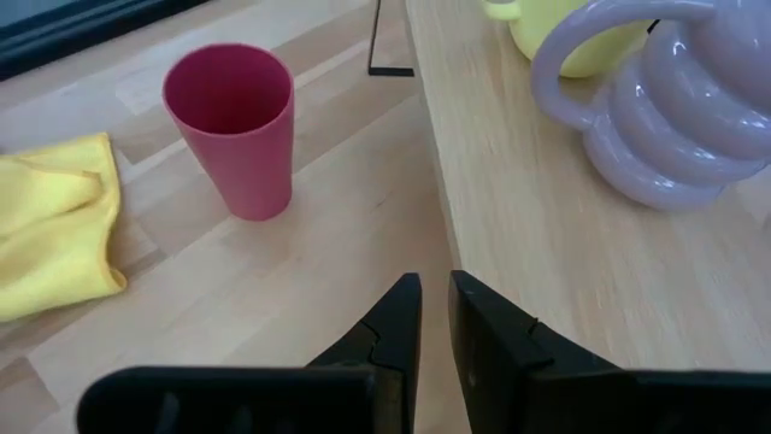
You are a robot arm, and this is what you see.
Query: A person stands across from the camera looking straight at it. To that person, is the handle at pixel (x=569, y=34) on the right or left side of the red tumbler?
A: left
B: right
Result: A
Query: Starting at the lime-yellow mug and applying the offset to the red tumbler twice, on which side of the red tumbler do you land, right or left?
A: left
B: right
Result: A
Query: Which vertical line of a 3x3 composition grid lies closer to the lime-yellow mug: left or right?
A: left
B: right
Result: B
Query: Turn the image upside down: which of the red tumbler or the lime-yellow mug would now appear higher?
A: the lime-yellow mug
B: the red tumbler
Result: B
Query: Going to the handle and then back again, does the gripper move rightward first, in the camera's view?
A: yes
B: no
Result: A
